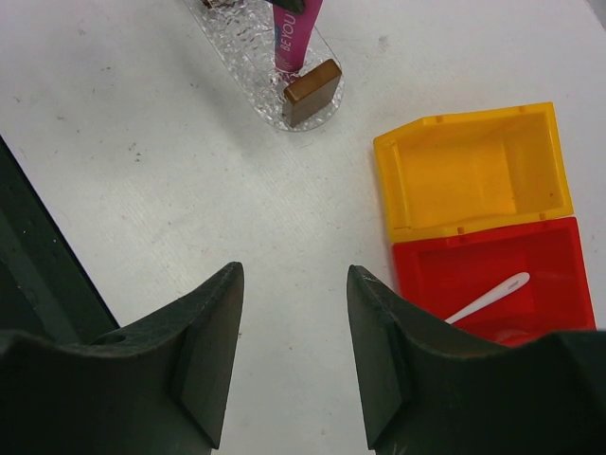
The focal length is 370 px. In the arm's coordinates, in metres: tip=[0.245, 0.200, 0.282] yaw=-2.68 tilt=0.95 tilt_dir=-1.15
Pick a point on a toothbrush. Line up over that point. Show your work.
Toothbrush: pixel (518, 280)
Where the gripper would land: (280, 261)
Error right in the picture ~ 0.276 m
Error up in the picture ~ -0.020 m
Picture right, in the arm's axes = (cos(yaw), sin(yaw)) = (cos(-2.68), sin(-2.68)) = (-0.895, -0.445)
Picture up, in the arm's axes = (-sin(yaw), cos(yaw)) = (0.445, -0.895)
Move = error right * picture right + error up * picture up = 0.276 * (-0.895, -0.445) + (-0.020) * (0.445, -0.895) = (-0.256, -0.105) m
Goal = tip + move = (0.245, 0.200) + (-0.256, -0.105) = (-0.011, 0.095) m
Distance to move = sqrt((-0.256)**2 + (-0.105)**2) = 0.277 m
Lined up already (within 0.02 m)? 0.277 >= 0.02, so no
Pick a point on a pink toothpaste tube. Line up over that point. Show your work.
Pink toothpaste tube: pixel (294, 27)
Where the gripper would land: (280, 261)
Error right in the picture ~ 0.006 m
Error up in the picture ~ 0.199 m
Picture right, in the arm's axes = (cos(yaw), sin(yaw)) = (cos(-2.68), sin(-2.68)) = (-0.895, -0.445)
Picture up, in the arm's axes = (-sin(yaw), cos(yaw)) = (0.445, -0.895)
Move = error right * picture right + error up * picture up = 0.006 * (-0.895, -0.445) + 0.199 * (0.445, -0.895) = (0.083, -0.181) m
Goal = tip + move = (0.245, 0.200) + (0.083, -0.181) = (0.328, 0.019) m
Distance to move = sqrt(0.083**2 + (-0.181)**2) = 0.199 m
Lined up already (within 0.02 m)? 0.199 >= 0.02, so no
